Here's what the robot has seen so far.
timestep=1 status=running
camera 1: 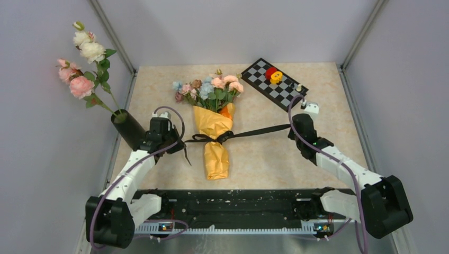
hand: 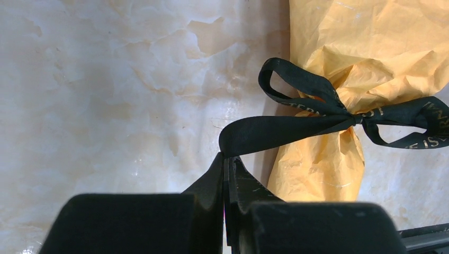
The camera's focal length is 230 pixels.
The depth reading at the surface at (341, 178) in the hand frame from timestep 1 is 21 cm.
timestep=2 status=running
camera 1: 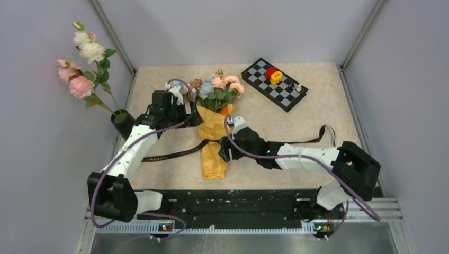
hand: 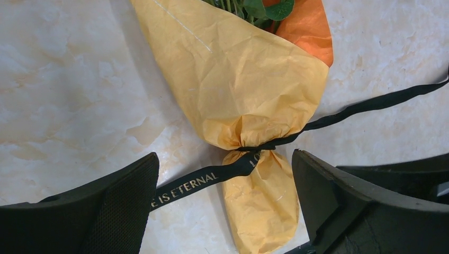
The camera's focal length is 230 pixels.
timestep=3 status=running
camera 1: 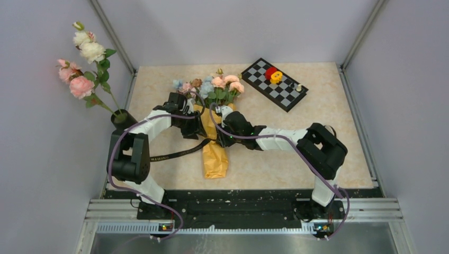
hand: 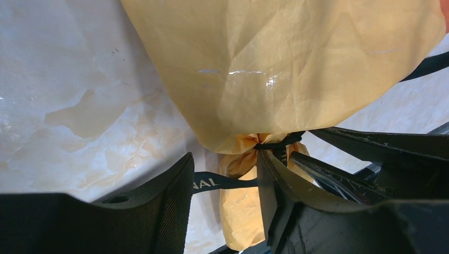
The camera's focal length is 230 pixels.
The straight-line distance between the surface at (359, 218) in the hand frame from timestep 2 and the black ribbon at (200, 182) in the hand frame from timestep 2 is 22 cm.
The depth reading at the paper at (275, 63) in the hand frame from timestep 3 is 9 cm.
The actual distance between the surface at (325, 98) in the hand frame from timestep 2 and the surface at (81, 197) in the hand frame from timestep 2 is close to 35 cm.
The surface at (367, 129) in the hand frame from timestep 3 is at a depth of 35 cm.
